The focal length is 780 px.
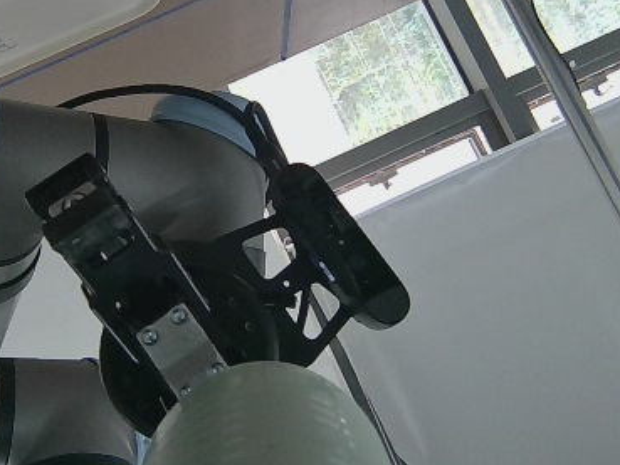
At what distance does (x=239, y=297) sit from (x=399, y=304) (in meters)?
0.072

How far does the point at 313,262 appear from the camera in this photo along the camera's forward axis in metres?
0.377

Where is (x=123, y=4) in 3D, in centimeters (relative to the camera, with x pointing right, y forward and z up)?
(-19.6, 79.6, 24.1)

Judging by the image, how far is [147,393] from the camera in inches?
11.98

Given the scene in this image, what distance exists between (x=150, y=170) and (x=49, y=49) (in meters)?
0.470

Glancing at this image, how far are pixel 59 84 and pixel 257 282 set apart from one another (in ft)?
2.187

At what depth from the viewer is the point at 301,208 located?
0.378 m

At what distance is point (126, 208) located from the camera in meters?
0.254

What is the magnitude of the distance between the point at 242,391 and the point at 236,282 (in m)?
0.182

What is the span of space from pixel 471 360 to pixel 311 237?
2.174m

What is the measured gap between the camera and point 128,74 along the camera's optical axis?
1015mm

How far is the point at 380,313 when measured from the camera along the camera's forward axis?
36.1cm

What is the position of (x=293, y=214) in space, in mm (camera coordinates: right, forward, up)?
(-8, 379, 9)

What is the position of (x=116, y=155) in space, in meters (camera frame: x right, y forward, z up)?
(-0.106, 0.420, 0.042)

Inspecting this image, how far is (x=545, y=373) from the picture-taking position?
2460 millimetres

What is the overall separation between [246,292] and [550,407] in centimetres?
227.5

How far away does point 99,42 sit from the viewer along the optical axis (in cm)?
87.0

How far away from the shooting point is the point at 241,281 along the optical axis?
0.367m
